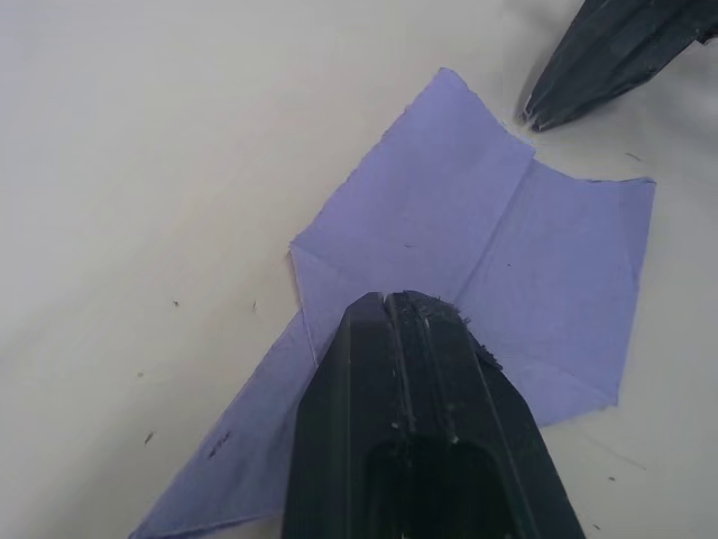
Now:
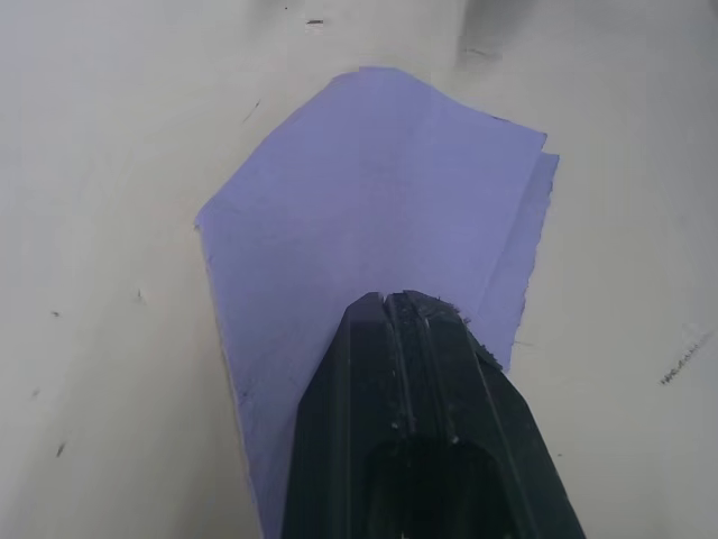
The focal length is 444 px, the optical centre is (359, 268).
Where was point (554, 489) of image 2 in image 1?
on the gripper
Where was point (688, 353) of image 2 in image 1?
out of view
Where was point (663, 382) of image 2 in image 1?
out of view
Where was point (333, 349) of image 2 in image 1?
on the gripper
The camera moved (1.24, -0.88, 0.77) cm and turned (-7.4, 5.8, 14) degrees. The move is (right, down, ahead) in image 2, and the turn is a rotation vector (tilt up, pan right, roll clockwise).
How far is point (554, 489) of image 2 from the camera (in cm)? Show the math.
In image 1: it moves with the camera, so can't triangulate
Depth by eye ≈ 5.6 cm
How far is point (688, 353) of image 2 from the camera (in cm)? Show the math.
In image 1: out of view, so can't triangulate
Depth by eye ≈ 10.8 cm
